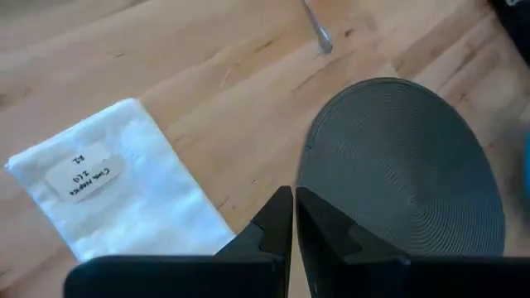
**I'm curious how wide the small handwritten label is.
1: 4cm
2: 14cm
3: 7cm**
1

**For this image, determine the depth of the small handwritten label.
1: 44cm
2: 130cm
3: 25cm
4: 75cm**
3

